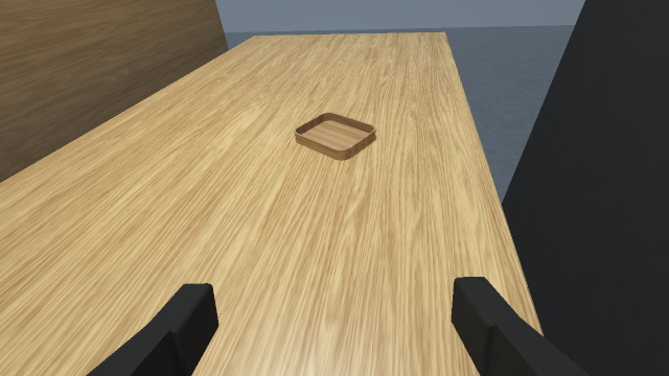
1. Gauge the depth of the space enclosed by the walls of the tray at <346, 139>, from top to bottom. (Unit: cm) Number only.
1.2
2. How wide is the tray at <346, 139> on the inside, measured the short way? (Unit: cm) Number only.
7.2
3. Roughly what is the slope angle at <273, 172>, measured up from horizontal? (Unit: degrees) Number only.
0
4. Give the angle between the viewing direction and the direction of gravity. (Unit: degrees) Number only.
51
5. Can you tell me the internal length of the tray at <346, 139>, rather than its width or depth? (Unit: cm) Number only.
8.9
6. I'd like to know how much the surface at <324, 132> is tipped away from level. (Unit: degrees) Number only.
0
